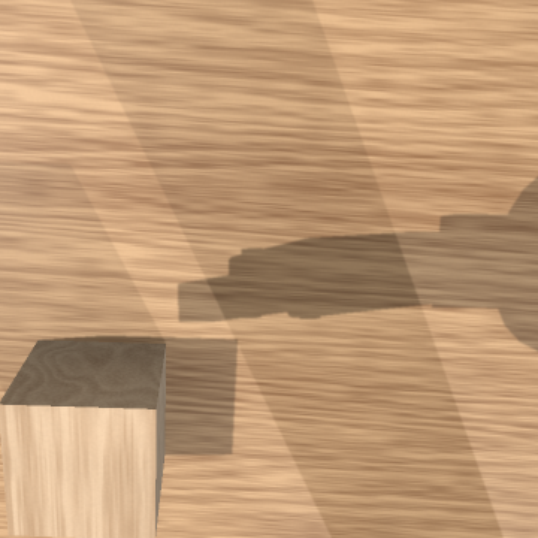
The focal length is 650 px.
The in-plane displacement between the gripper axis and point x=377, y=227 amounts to 4.2 cm to the right and 3.1 cm up.
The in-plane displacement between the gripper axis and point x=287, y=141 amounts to 1.6 cm to the right and 5.4 cm up.
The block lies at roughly 15.6 cm from the camera.
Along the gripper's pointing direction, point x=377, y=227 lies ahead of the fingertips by 8.4 cm.
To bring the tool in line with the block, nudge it left.
